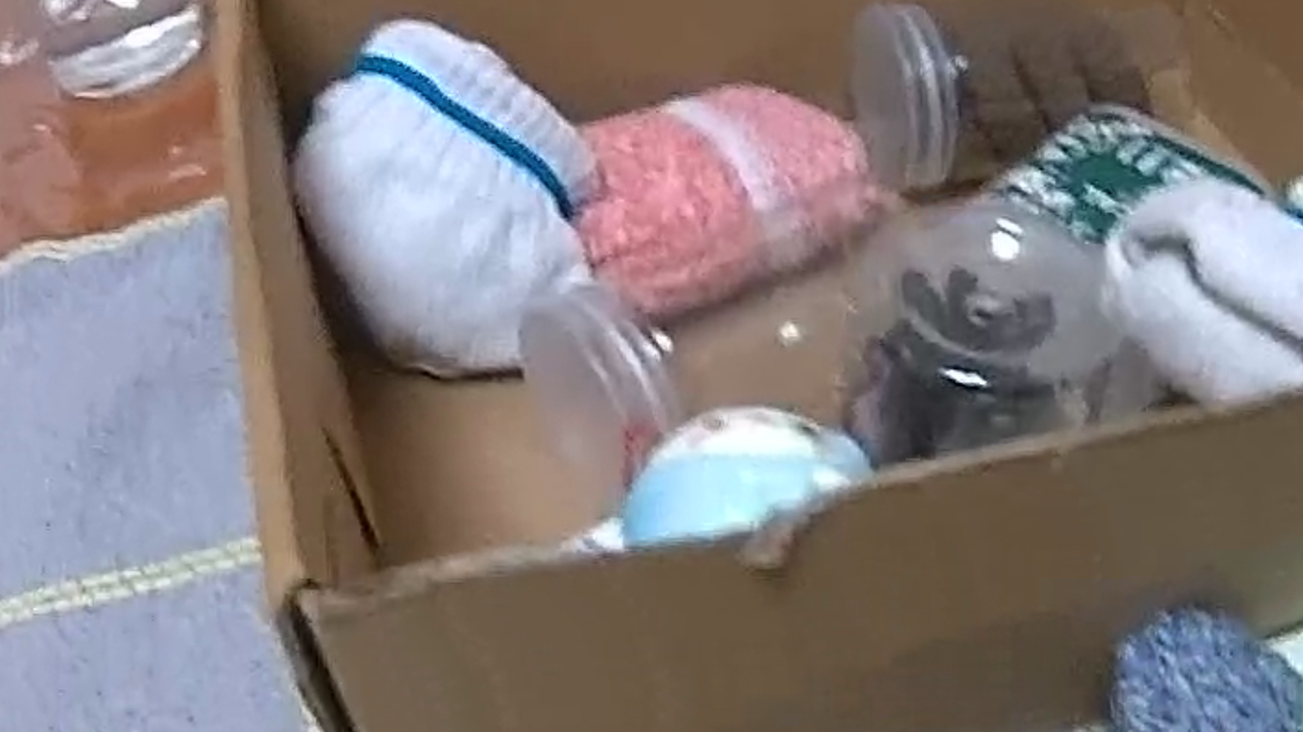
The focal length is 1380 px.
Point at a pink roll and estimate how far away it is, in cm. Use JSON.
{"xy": [738, 185], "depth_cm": 34.0}
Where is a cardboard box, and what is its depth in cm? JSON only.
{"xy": [533, 719], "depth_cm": 20.4}
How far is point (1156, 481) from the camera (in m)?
0.20
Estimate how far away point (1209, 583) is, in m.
0.23
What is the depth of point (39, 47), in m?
0.44
